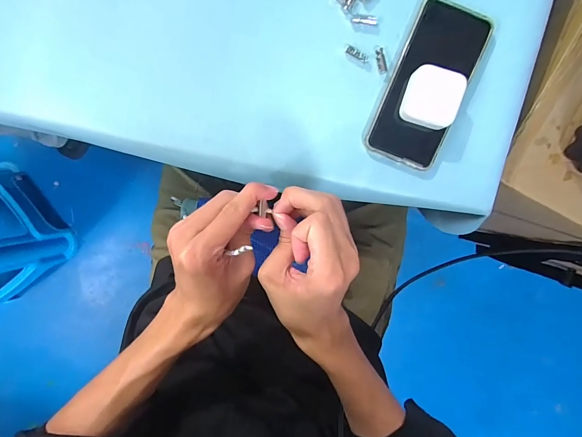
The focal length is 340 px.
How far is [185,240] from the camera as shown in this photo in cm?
26.4

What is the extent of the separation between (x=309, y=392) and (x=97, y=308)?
1.074 m

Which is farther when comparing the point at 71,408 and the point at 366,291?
the point at 366,291

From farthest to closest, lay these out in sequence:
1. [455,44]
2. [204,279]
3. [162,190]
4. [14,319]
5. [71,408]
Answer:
[14,319]
[162,190]
[455,44]
[71,408]
[204,279]

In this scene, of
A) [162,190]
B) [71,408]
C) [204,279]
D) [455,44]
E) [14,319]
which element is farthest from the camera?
[14,319]

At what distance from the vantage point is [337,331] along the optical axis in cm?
31.1

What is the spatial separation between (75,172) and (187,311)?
1.052 meters

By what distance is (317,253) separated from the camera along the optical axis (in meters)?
0.246

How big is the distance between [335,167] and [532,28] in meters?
0.252

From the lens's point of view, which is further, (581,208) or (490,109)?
(581,208)

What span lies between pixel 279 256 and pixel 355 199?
155mm

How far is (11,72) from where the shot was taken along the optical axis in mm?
382

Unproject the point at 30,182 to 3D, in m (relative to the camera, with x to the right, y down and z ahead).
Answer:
(-0.868, -0.118, 1.101)

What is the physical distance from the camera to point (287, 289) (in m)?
0.277

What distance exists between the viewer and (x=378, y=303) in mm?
495

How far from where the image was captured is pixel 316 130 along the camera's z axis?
39.2 cm

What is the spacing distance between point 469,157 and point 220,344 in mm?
371

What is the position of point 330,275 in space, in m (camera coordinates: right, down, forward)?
(0.028, 0.041, 0.244)

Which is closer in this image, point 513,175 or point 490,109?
point 490,109

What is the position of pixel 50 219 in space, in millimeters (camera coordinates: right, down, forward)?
(-795, 3, 1090)

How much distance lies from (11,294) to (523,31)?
1.372 metres

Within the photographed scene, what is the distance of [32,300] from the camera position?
117.2 cm

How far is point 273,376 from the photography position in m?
0.404
